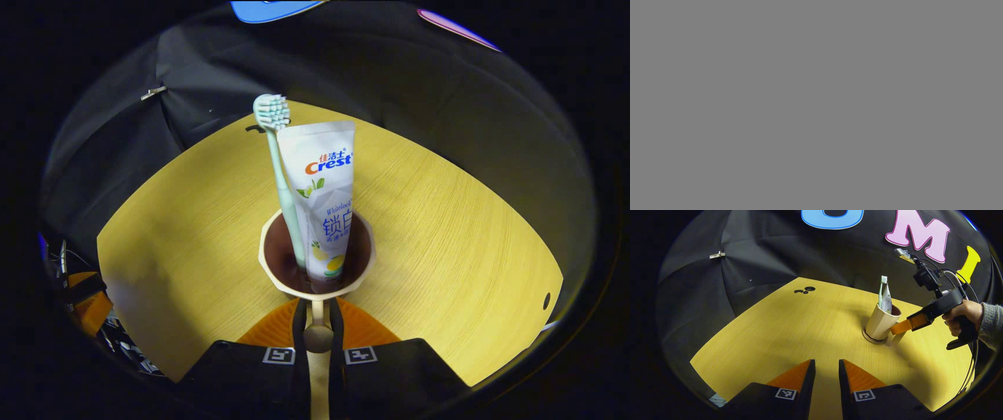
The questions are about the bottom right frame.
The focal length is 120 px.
Between the wood-grain desk at pixel (801,332) and the round coaster at pixel (871,339), the distance is 8.0 inches.
Given the spot at (783,247) and the wood-grain desk at pixel (801,332), the farther one from the lens is the spot at (783,247).
The distance between the lens and the round coaster at pixel (871,339) is 12.1 inches.
How much farther the spot at (772,263) is than the spot at (869,333) from the camera: 11.1 inches.
Along the depth axis, the spot at (906,291) lies beyond the spot at (888,234) by 6.8 inches.
The real-world distance between the spot at (772,263) and the spot at (906,291) is approximately 30.7 inches.
